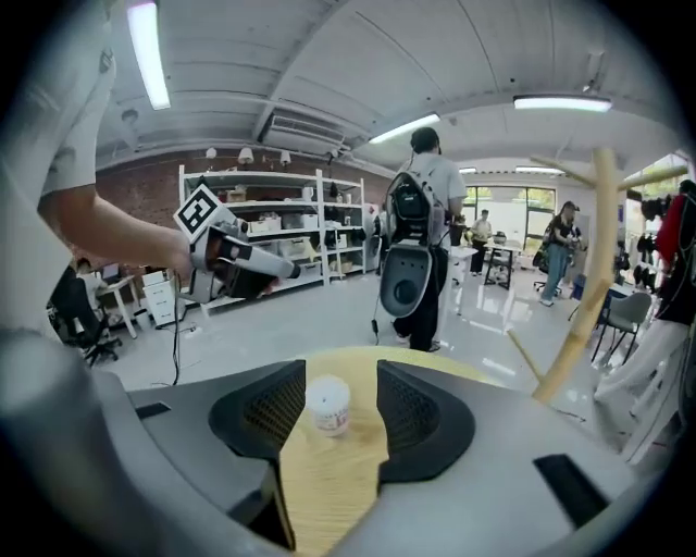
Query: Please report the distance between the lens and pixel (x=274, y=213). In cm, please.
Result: Approx. 236.5cm
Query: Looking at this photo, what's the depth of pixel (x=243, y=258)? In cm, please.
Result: Approx. 18.7cm
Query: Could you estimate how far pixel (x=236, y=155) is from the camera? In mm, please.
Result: Approx. 2060mm
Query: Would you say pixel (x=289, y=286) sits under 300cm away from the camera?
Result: Yes
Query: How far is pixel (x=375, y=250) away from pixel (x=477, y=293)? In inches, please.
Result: Approx. 89.2in
